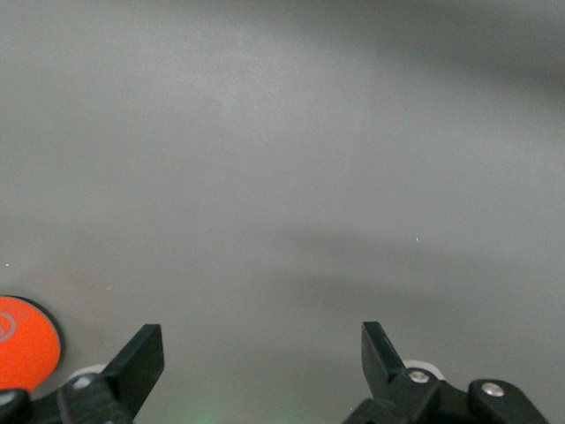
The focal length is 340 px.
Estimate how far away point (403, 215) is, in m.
0.57
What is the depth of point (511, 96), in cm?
52.2
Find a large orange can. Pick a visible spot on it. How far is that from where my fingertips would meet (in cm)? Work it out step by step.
Where the fingertips would meet: pixel (263, 345), depth ≈ 16.4 cm
Large orange can: pixel (26, 339), depth ≈ 56.2 cm
Ahead = object depth - fingertip depth = 56.2 - 16.4 = 39.8 cm
Right of the fingertips ≈ -41.8 cm
Down from the fingertips ≈ 14.3 cm
Total distance = √(ahead² + right² + down²) = √(39.8² + (-41.8)² + 14.3²) = 59.5 cm
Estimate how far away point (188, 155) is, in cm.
55.8
